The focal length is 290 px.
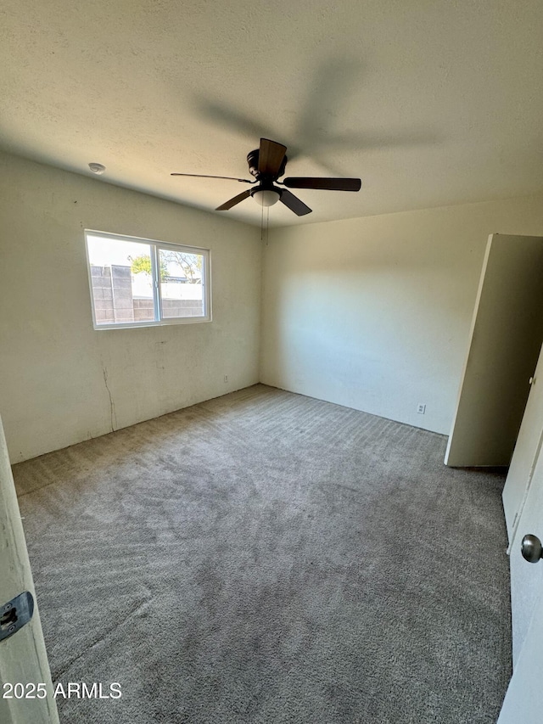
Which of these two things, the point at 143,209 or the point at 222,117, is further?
the point at 143,209

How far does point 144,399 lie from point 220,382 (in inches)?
45.3

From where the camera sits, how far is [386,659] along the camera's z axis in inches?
48.3

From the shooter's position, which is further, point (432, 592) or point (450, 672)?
point (432, 592)

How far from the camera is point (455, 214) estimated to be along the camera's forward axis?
9.51ft

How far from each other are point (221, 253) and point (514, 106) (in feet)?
10.0

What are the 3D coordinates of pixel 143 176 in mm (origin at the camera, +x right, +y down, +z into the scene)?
(-1091, -1587, 2463)

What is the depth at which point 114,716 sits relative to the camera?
104cm

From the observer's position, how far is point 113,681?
114cm

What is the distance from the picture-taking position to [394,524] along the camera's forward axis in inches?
77.0

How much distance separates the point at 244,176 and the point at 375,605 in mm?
2988

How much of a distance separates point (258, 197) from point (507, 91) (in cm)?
135

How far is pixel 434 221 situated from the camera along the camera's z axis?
3.01 metres

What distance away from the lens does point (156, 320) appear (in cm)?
332

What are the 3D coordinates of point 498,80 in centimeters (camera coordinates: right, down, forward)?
(98, -122, 125)

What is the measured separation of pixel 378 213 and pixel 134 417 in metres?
3.61

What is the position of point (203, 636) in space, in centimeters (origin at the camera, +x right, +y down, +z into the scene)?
(-30, 122, 129)

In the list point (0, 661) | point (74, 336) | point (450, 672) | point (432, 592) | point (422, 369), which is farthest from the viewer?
point (422, 369)

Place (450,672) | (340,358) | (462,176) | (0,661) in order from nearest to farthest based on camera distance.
(0,661), (450,672), (462,176), (340,358)

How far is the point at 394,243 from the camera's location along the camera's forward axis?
3285 millimetres

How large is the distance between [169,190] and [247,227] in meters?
1.46

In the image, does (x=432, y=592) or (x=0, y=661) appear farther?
(x=432, y=592)

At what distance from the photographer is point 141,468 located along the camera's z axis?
249 cm
